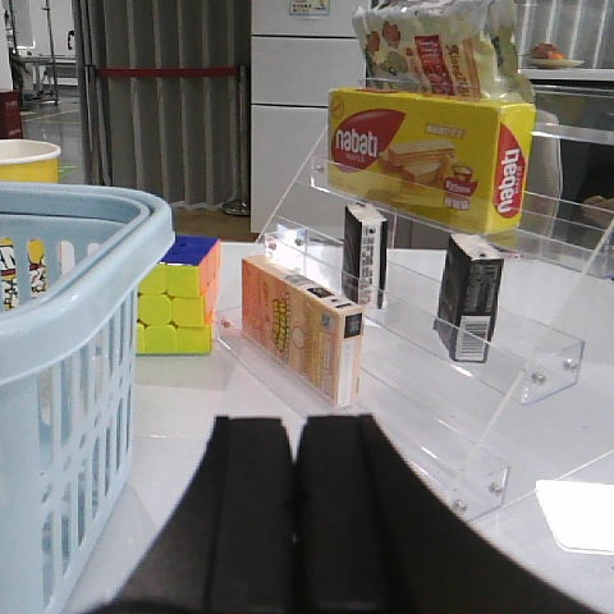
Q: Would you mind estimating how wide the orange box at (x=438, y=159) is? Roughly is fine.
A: 0.09 m.
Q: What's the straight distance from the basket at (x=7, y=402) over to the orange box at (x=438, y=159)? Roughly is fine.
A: 0.36 m.
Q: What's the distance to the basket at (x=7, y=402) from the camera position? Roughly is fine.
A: 0.22 m.
